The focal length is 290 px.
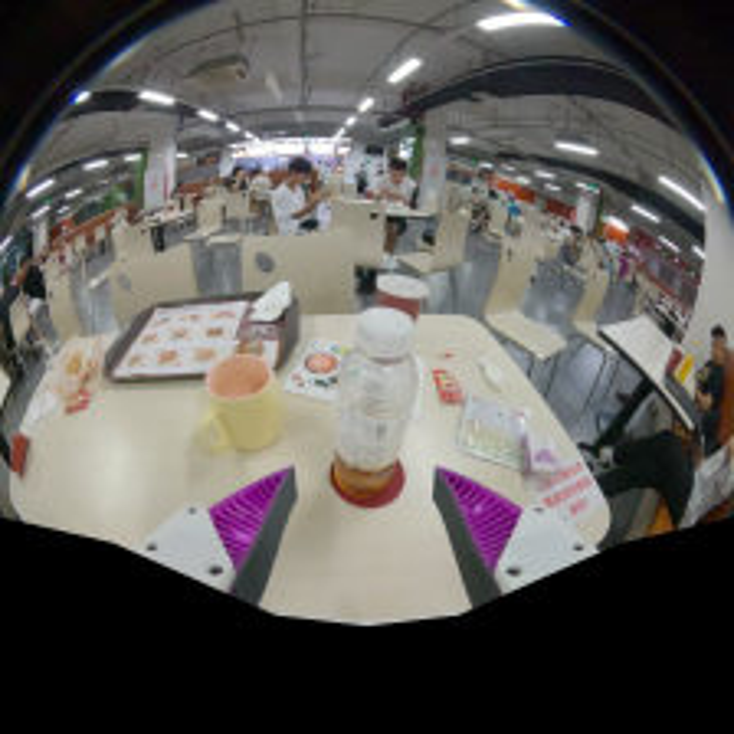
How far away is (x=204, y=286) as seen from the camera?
253.3cm

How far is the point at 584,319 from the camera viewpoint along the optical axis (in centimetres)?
155.0

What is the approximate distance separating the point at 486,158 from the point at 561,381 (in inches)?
285.27

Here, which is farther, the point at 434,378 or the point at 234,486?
the point at 434,378

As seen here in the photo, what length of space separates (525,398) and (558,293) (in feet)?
13.44

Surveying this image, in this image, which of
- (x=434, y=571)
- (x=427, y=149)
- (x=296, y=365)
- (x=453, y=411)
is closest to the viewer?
(x=434, y=571)

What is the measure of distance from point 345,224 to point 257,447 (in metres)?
1.63

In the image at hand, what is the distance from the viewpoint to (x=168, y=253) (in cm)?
66.7

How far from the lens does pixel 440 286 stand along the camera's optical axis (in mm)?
2969

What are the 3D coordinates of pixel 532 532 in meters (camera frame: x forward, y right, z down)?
(0.072, 0.056, 0.057)

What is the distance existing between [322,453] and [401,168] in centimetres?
279.2

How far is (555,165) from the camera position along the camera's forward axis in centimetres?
467.0

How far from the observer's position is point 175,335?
49.8 cm

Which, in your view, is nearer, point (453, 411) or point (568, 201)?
point (453, 411)

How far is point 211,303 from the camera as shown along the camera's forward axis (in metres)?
0.61

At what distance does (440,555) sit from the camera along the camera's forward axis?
9.74 inches

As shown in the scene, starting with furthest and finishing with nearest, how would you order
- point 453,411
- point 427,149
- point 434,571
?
1. point 427,149
2. point 453,411
3. point 434,571

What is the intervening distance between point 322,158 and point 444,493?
26.656 feet

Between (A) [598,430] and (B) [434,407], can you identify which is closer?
(B) [434,407]

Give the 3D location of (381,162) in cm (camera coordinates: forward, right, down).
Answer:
(624.0, 38.3, -546.1)

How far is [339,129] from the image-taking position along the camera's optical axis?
554.7 centimetres

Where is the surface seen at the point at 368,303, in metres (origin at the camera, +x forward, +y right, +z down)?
(2.385, 0.010, -0.532)

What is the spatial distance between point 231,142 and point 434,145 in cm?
514.6
